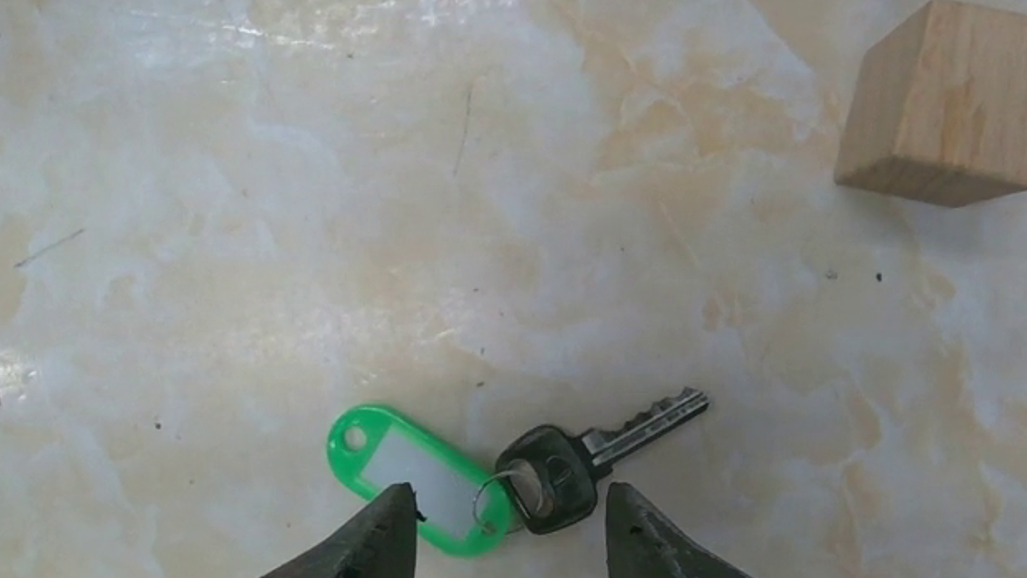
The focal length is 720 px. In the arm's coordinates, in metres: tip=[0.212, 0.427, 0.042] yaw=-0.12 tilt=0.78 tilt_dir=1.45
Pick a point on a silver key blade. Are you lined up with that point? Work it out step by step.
Silver key blade: pixel (672, 410)
Spot straight below the gripper: (513, 475)
Error right in the image ≈ 0.038 m
Error up in the image ≈ 0.016 m
Image right, in the arm's axes = (cos(yaw), sin(yaw)) = (cos(-0.12), sin(-0.12)) = (0.993, -0.120)
Image up, in the arm's axes = (-sin(yaw), cos(yaw)) = (0.120, 0.993)
Move = error right × image right + error up × image up = 0.038 × (0.993, -0.120) + 0.016 × (0.120, 0.993) = (0.040, 0.011) m
New position = tip + move = (0.212, 0.427) + (0.040, 0.011) = (0.252, 0.438) m
Distance to move = √(0.040² + 0.011²) = 0.041 m
Lined up (within 0.02 m)? 0.041 ≥ 0.02, so no
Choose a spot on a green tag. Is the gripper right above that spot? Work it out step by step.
Green tag: pixel (382, 451)
Spot straight below the gripper: (513, 475)
Error right in the image ≈ -0.032 m
Error up in the image ≈ 0.005 m
Image right, in the arm's axes = (cos(yaw), sin(yaw)) = (cos(-0.12), sin(-0.12)) = (0.993, -0.120)
Image up, in the arm's axes = (-sin(yaw), cos(yaw)) = (0.120, 0.993)
Move = error right × image right + error up × image up = -0.032 × (0.993, -0.120) + 0.005 × (0.120, 0.993) = (-0.031, 0.009) m
New position = tip + move = (0.212, 0.427) + (-0.031, 0.009) = (0.181, 0.436) m
Distance to move = √((-0.031)² + 0.009²) = 0.032 m
Lined up (within 0.02 m)? 0.032 ≥ 0.02, so no
